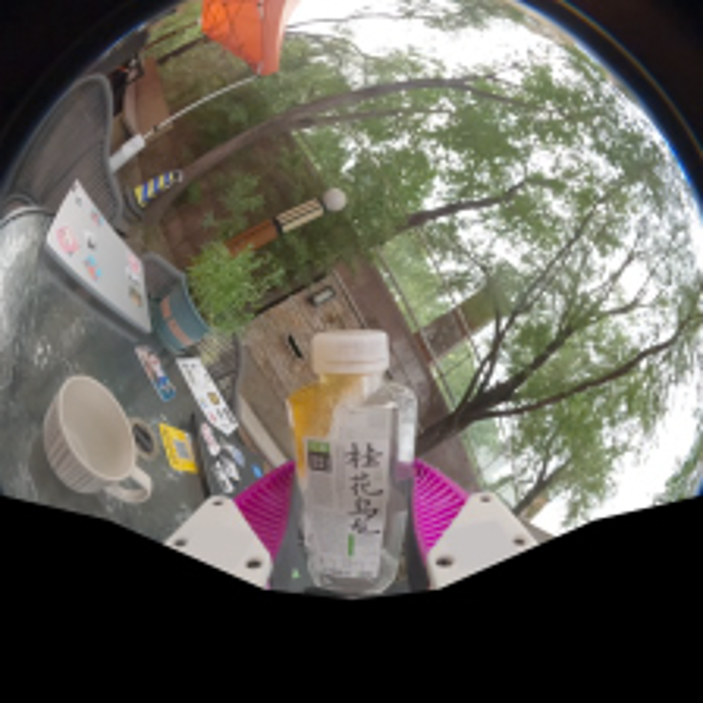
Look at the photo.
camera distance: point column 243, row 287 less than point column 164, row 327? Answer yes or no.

No

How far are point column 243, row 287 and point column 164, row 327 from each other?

7.8 inches

